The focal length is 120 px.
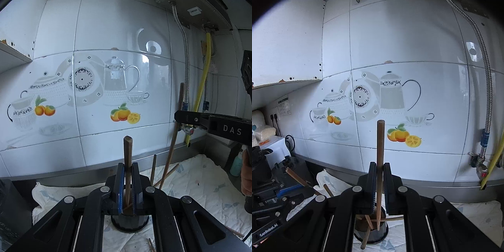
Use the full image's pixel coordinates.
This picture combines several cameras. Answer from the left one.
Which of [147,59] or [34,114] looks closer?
[34,114]

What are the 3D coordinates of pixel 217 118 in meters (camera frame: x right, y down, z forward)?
(0.082, -0.008, 0.085)

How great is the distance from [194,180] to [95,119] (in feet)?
1.495

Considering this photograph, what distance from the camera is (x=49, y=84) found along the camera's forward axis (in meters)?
0.263

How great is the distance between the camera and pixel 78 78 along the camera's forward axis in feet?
0.952

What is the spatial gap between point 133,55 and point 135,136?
27.4cm

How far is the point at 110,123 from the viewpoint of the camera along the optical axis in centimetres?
36.3

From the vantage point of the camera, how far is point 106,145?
37.9cm

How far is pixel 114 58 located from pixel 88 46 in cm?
8.5

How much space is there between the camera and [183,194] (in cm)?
35.4

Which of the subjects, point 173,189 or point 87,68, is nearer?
point 87,68

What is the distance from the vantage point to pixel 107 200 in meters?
0.066

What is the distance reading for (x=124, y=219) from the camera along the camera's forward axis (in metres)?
0.214

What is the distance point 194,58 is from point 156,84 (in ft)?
0.871

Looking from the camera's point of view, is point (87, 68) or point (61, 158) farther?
point (61, 158)

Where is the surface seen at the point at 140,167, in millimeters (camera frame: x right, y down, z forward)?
(52, 156, 427)

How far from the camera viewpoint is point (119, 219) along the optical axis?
0.222 meters
